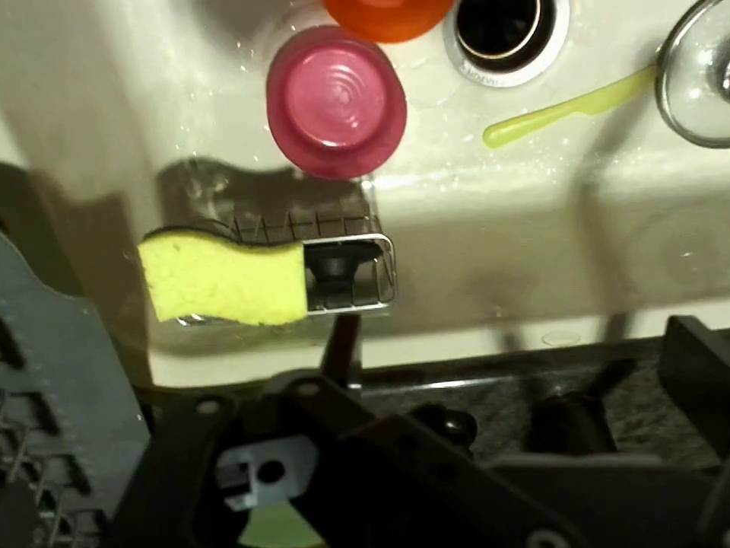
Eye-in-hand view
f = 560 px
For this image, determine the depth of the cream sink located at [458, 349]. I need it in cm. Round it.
Close to 43 centimetres.
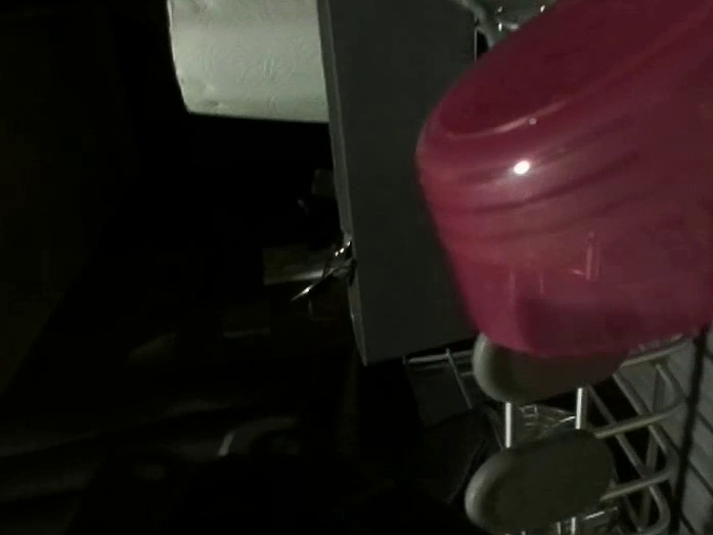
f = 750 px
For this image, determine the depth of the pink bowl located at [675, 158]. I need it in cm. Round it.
Close to 14 centimetres.
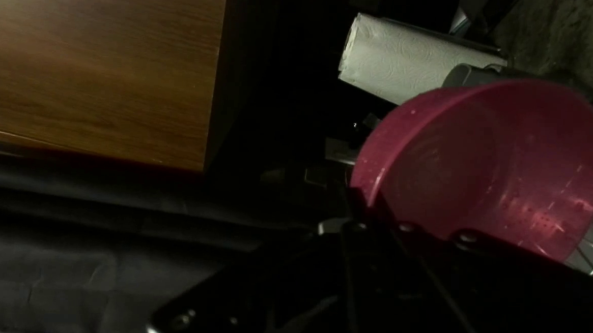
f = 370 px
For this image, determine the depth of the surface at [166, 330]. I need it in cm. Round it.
Close to 8 centimetres.
